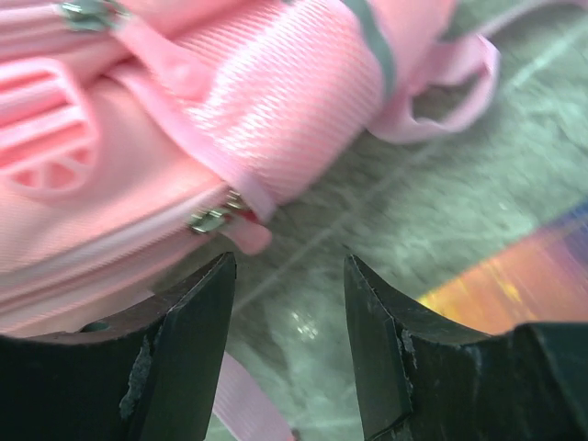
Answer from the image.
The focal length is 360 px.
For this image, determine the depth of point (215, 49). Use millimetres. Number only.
126

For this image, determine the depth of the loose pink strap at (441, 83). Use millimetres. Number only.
201

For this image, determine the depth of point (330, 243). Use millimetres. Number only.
212

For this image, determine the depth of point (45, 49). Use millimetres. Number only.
108

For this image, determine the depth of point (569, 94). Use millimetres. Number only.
186

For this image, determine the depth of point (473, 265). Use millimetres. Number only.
185

